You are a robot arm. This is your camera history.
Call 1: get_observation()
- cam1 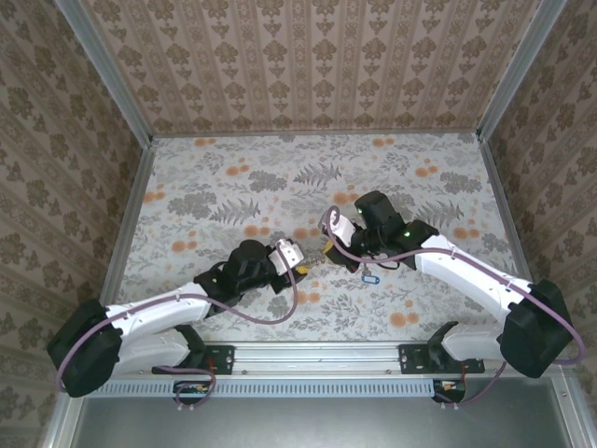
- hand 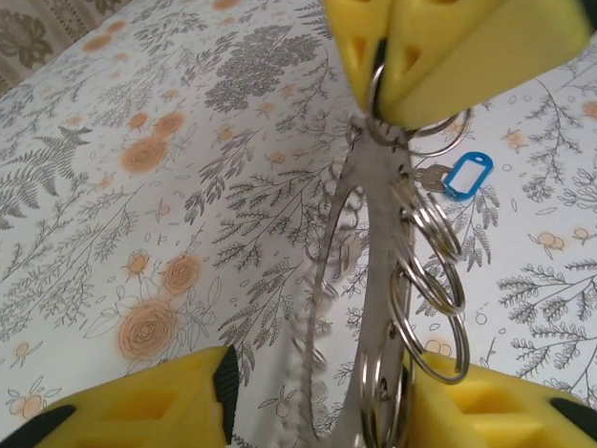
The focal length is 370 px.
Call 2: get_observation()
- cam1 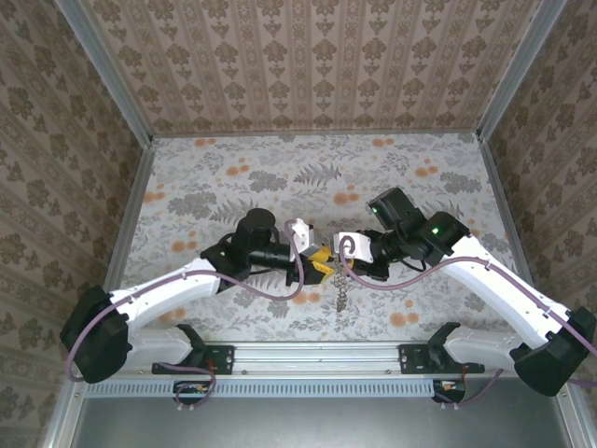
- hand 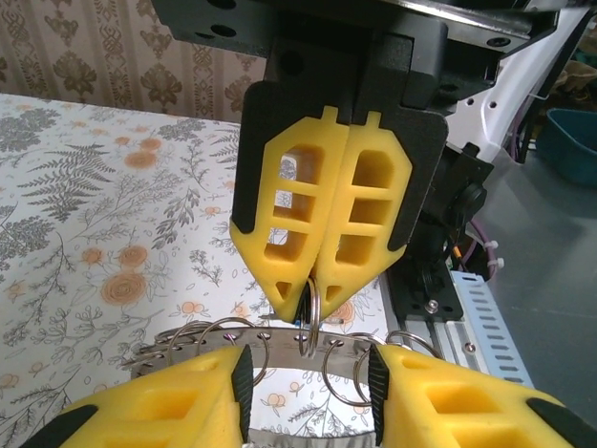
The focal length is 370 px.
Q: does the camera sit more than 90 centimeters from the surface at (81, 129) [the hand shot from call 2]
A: nope
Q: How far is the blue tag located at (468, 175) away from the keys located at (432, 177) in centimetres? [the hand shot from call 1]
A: approximately 2.4 centimeters
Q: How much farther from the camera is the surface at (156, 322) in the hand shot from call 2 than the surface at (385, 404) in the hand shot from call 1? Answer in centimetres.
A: 25.9 centimeters
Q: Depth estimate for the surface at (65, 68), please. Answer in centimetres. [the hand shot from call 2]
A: approximately 61.5 centimeters
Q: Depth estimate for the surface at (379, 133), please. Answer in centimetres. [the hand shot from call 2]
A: approximately 9.3 centimeters
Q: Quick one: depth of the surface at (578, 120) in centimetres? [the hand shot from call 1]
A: approximately 27.1 centimeters
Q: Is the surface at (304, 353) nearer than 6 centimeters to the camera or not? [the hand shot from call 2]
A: nope
